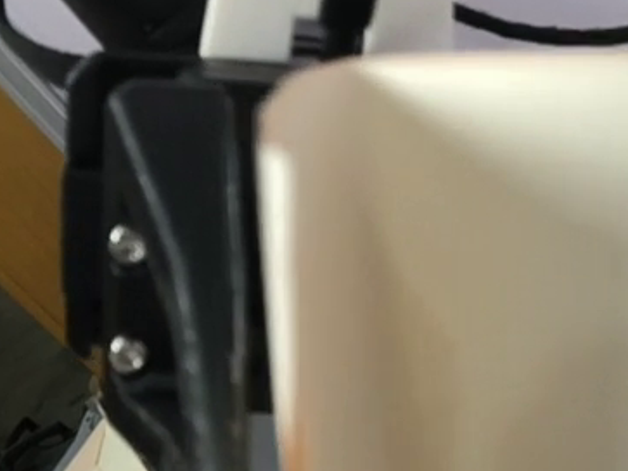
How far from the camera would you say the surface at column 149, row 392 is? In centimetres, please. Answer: 15.0 cm
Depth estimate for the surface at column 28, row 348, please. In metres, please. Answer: 3.905 m
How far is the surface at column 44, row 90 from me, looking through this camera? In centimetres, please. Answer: 76.4 cm
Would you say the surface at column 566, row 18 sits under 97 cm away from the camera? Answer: Yes
